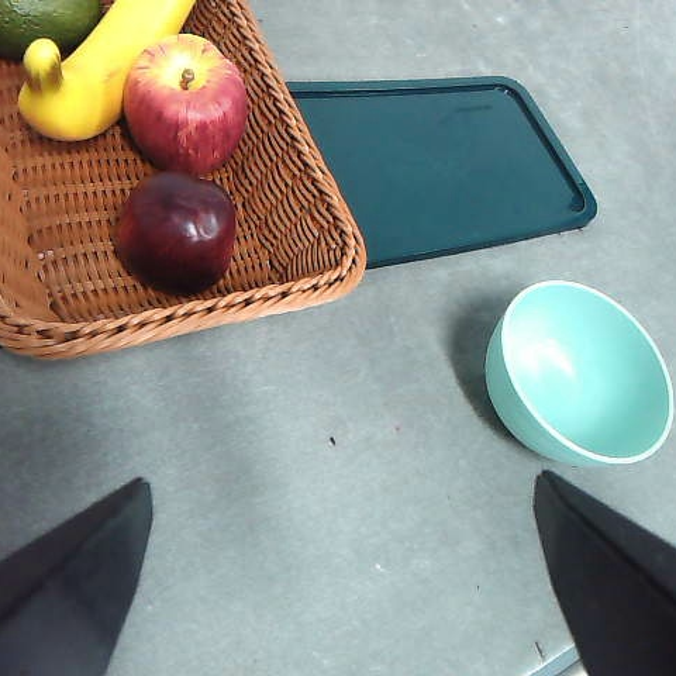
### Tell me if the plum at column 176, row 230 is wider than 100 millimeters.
no

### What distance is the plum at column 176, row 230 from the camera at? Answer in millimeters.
322 millimeters

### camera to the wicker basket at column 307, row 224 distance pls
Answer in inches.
14.9 inches

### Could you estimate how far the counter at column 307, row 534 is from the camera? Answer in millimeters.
338 millimeters

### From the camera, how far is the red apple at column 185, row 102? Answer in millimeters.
350 millimeters

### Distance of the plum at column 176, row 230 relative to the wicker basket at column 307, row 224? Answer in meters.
0.085 meters

